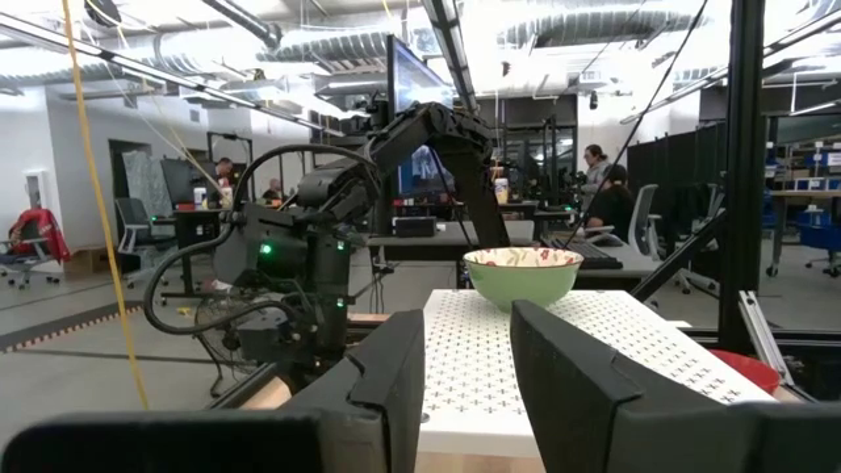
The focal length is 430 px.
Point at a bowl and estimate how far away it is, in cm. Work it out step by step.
Position in the image: (515, 273)
Opposite edges: (471, 282), (576, 272)
Size in the image = √((576 − 471)² + (282 − 272)²) = 105 px
Actual size ≈ 10.4 cm
Distance from the camera = focal length × actual size / size in the image = 430 × 10.4 / 105 = 42.6 cm
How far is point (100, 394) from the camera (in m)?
2.471
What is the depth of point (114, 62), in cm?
460.7
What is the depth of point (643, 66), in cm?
519.8
